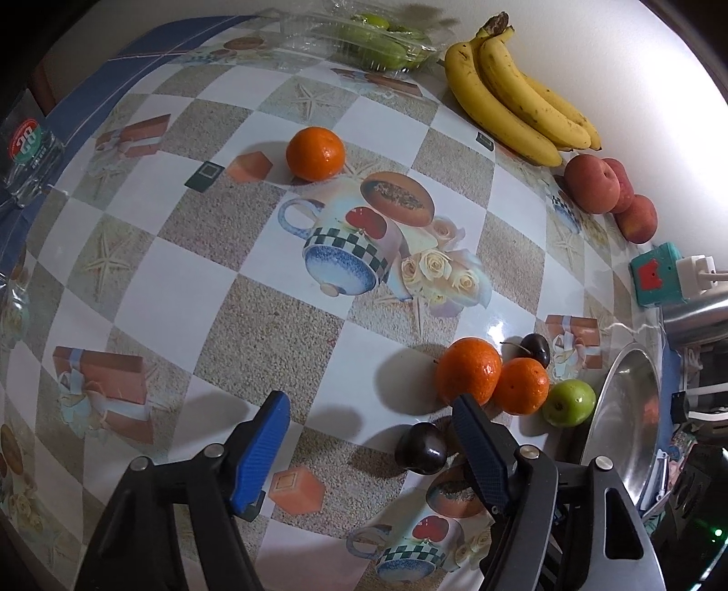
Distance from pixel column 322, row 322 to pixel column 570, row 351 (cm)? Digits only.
20.4
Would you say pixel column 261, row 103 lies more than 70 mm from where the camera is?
Yes.
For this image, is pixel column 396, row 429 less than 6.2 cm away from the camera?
No.
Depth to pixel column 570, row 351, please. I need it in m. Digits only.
0.194
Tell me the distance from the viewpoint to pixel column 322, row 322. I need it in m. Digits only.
0.150
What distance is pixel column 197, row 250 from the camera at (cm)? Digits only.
13.8
